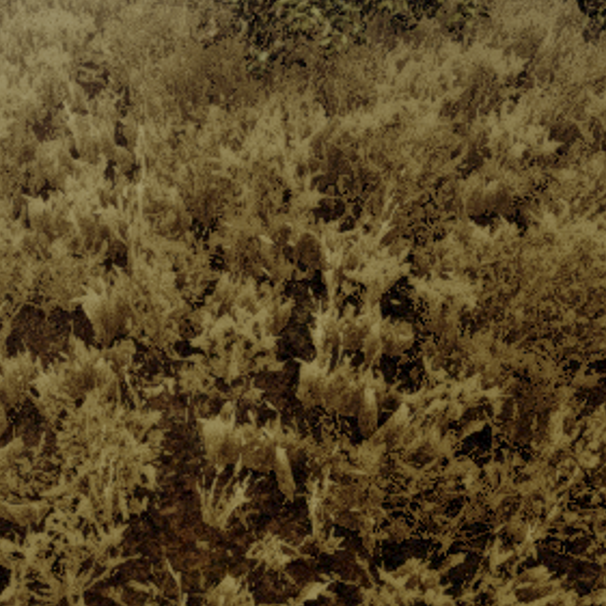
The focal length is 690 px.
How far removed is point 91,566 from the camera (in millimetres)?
2729

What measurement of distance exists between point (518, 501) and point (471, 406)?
54 centimetres

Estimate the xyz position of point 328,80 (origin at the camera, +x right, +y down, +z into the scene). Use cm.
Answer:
(11, -146, 514)

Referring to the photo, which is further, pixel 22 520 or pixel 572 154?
pixel 572 154

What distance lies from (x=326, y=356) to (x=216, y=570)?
46.4 inches

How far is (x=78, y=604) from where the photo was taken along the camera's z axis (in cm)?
236

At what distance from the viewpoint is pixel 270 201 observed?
4.49 m

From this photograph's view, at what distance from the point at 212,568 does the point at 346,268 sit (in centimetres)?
191

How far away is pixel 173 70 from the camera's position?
15.0ft

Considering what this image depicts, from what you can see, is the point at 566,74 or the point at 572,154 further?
the point at 566,74

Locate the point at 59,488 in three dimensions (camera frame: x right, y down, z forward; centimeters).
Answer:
(-97, 74, 256)

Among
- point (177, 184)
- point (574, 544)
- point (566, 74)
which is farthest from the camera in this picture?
point (566, 74)

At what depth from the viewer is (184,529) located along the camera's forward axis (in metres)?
2.92

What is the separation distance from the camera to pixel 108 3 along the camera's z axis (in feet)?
19.3

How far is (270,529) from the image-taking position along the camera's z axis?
2.99 metres

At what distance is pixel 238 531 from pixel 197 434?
21.6 inches

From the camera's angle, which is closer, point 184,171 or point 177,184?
point 184,171

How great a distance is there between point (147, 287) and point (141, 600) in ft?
4.95

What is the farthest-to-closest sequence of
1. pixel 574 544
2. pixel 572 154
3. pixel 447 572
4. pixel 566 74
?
pixel 566 74 > pixel 572 154 > pixel 574 544 > pixel 447 572

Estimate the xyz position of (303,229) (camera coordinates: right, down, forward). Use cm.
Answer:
(-4, -38, 403)

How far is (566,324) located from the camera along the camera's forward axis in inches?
141

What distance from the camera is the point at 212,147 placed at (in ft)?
13.4

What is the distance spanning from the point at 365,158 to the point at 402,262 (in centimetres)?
86
